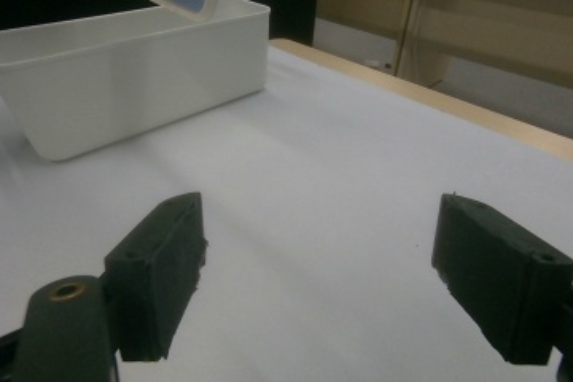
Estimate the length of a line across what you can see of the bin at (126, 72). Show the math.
Actual size ≈ 25.6 cm
Edge pixels: (4, 100), (267, 50)
Apparent size = √((267 - 4)² + (100 - 50)²) = 268 px
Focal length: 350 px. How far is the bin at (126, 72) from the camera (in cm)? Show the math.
Distance from the camera = focal length · actual size / apparent size = 350 · 25.6 / 268 = 33.4 cm
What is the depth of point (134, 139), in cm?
34.9
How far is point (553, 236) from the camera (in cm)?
25.7
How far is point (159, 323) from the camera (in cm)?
7.0
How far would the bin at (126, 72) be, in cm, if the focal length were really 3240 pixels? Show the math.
Distance from the camera = focal length · actual size / apparent size = 3240 · 25.6 / 268 = 309.5 cm
